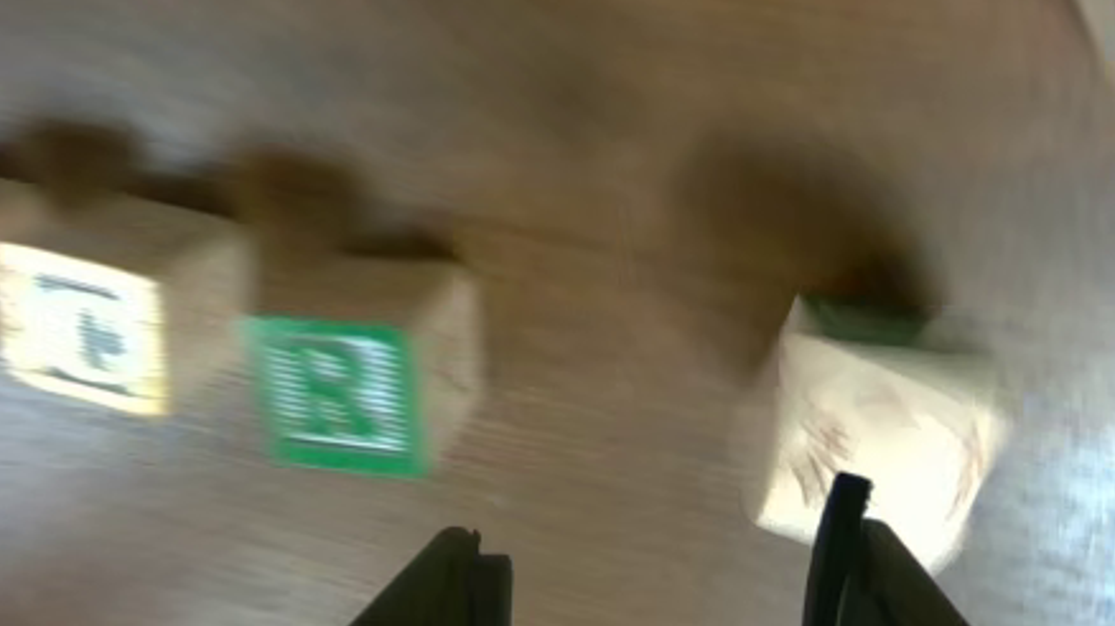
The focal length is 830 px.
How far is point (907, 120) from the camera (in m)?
0.137
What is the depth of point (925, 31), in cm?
13.2
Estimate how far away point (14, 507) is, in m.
0.216
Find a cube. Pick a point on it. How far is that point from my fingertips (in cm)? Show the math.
Where the fingertips would meet: at (607, 576), depth: about 9.5 cm
Cube: at (365, 329), depth: about 13.7 cm
Forward = object depth - fingertip depth = 13.7 - 9.5 = 4.2 cm
Right of the fingertips: about -4.0 cm
Down from the fingertips: about -2.5 cm
Total distance = sqrt(forward^2 + right^2 + down^2) = sqrt(4.2^2 + (-4.0)^2 + (-2.5)^2) = 6.3 cm
